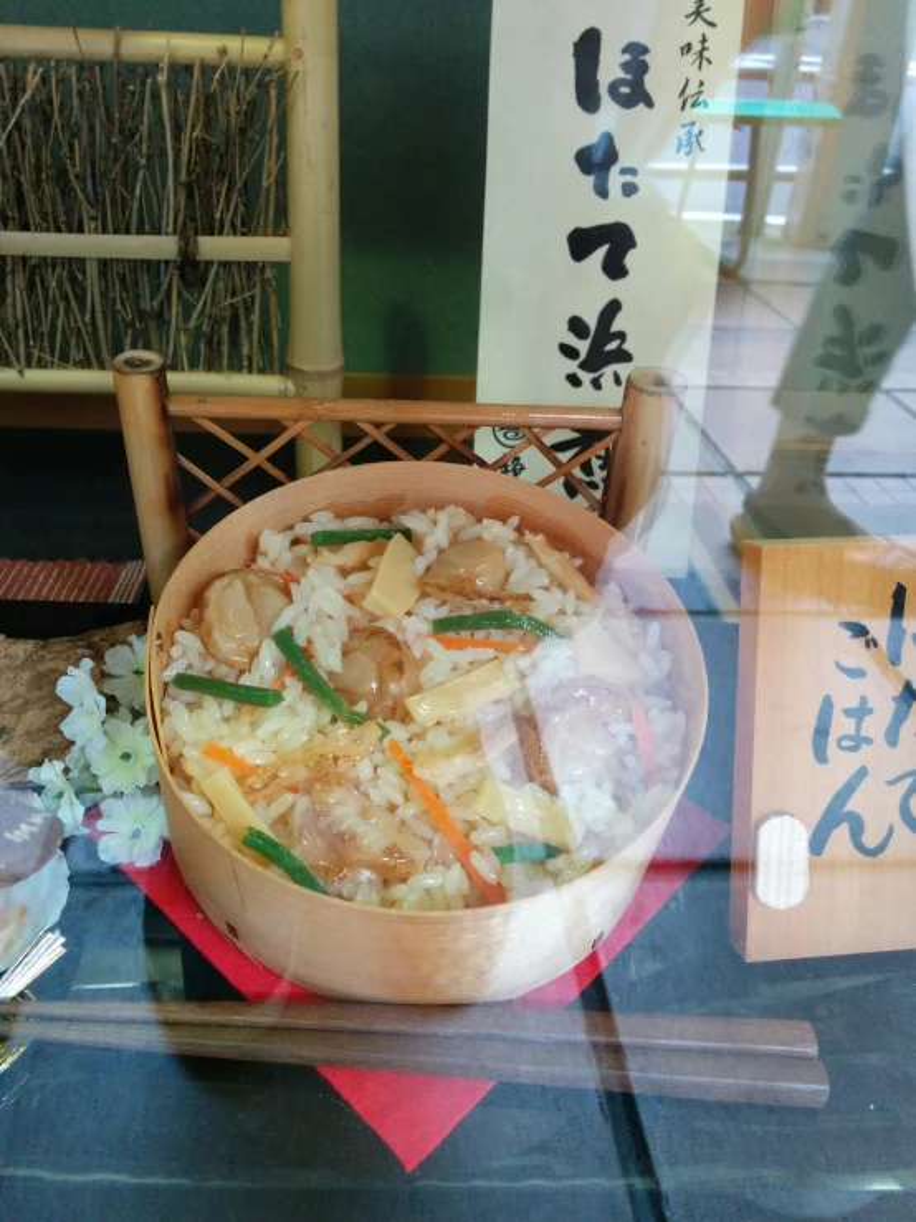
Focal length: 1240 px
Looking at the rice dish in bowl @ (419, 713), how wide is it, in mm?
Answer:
155 millimeters
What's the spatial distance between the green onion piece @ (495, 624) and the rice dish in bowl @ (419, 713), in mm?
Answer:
42 millimeters
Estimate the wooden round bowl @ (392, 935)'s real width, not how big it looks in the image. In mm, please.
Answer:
143 millimeters
